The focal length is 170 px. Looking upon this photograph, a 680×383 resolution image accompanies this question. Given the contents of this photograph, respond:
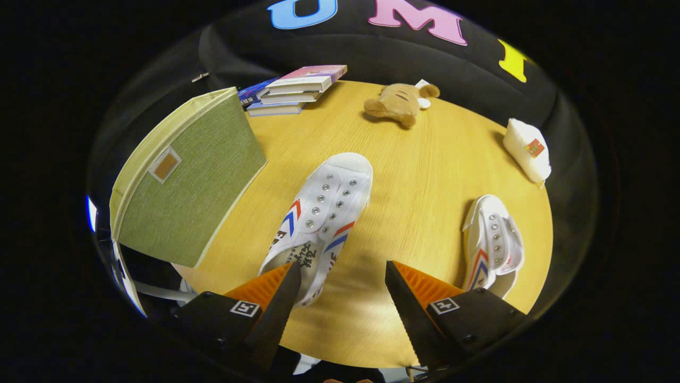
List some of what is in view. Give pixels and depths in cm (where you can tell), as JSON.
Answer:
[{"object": "round wooden table", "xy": [425, 175], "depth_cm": 27.0}, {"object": "brown plush toy", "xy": [401, 101], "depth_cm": 31.2}, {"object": "storage box", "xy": [191, 181]}, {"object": "white wrapped packet", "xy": [528, 149]}]

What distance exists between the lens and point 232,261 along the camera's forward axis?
199 mm

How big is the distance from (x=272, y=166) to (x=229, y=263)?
20.3cm

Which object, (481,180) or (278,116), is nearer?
(481,180)

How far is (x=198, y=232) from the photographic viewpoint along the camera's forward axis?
18.5 cm

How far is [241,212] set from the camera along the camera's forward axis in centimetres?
24.5

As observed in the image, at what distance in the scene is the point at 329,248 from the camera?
0.518 ft

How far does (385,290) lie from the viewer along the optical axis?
0.589ft

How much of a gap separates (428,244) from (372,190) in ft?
0.402

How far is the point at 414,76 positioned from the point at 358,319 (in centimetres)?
77.7

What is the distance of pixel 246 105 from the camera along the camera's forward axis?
38.3 cm

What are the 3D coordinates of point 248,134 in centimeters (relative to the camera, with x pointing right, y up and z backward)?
(-14.6, 11.2, -22.1)

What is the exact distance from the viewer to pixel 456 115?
1.290 feet

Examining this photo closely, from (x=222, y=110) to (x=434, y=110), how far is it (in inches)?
20.28

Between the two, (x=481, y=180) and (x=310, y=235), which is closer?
(x=310, y=235)

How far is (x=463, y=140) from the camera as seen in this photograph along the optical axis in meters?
0.325

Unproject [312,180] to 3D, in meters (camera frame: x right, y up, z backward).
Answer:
(-0.039, 0.025, -0.206)

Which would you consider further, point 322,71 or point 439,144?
point 322,71
